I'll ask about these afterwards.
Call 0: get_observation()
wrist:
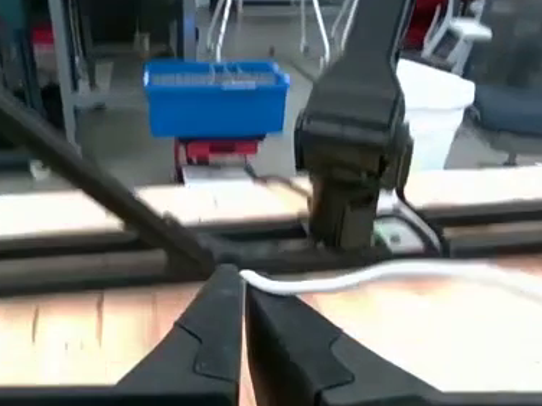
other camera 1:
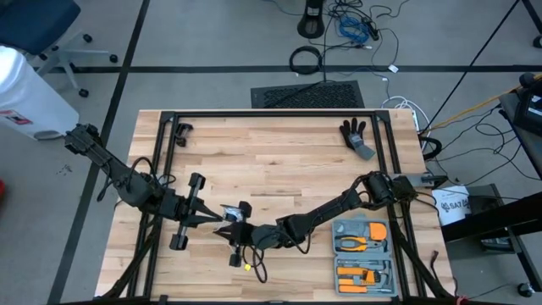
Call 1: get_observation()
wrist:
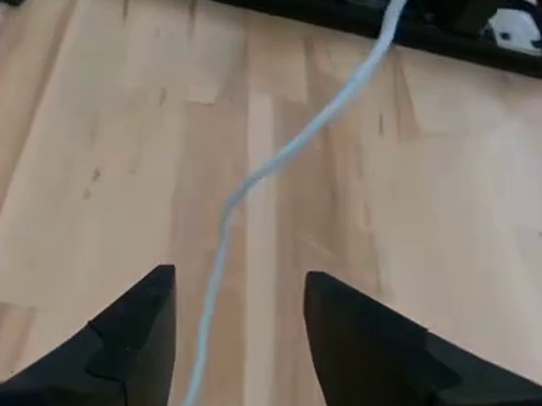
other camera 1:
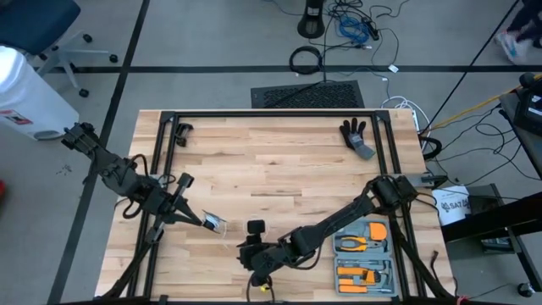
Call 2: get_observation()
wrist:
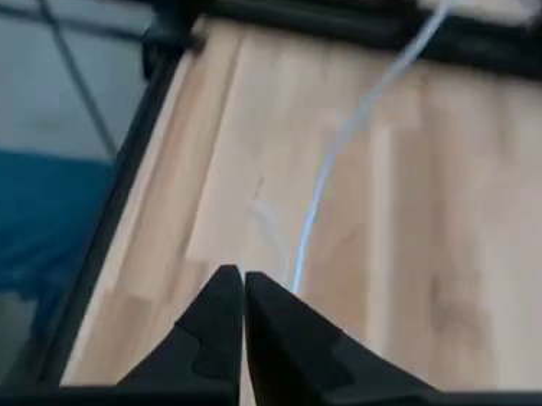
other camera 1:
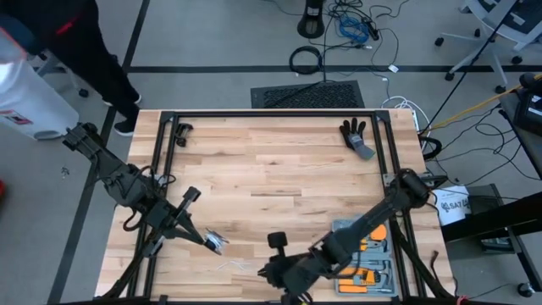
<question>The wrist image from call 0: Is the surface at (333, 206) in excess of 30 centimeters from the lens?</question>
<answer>yes</answer>
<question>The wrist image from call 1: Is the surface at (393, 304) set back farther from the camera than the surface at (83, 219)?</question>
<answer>yes</answer>
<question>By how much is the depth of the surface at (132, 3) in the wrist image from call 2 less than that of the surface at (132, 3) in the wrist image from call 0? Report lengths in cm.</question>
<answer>233.6 centimeters</answer>
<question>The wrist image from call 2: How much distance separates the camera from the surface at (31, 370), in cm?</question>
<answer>about 25.0 centimeters</answer>
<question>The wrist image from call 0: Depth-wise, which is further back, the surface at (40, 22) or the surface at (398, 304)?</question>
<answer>the surface at (40, 22)</answer>
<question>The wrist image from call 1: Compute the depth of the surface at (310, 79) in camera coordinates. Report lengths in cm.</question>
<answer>about 35.4 centimeters</answer>
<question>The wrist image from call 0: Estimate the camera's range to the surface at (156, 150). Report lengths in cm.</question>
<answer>about 238.8 centimeters</answer>
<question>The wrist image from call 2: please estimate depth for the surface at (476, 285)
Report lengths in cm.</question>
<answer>about 35.9 centimeters</answer>
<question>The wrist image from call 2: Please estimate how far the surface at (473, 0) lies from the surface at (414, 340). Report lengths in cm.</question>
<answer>about 42.2 centimeters</answer>
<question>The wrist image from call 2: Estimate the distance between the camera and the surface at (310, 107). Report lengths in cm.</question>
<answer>about 43.0 centimeters</answer>
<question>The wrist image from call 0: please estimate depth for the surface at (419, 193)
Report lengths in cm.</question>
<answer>about 57.4 centimeters</answer>
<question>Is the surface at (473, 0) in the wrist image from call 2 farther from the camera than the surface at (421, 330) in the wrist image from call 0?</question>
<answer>yes</answer>
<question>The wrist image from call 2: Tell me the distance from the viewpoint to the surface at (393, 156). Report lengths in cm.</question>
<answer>about 41.5 centimeters</answer>
